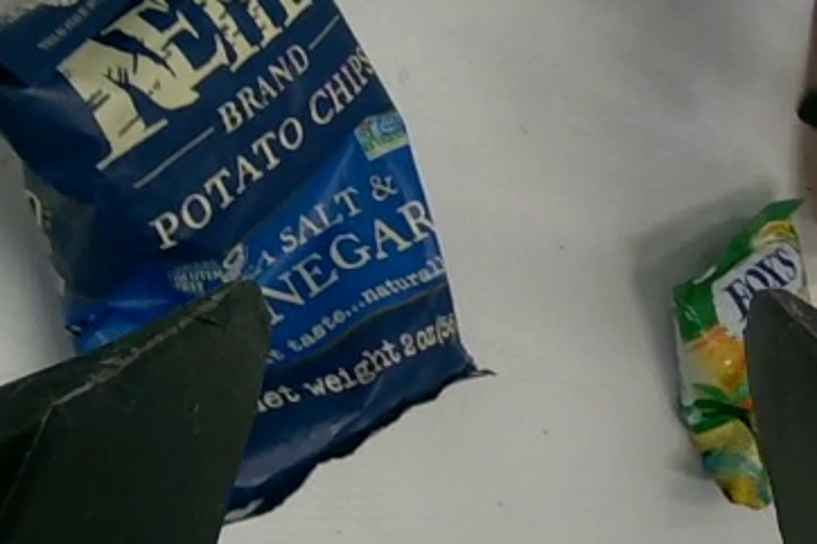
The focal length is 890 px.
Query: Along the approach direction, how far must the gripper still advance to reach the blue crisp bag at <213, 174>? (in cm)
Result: 8.1 cm
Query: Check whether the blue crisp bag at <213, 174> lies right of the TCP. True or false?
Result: false
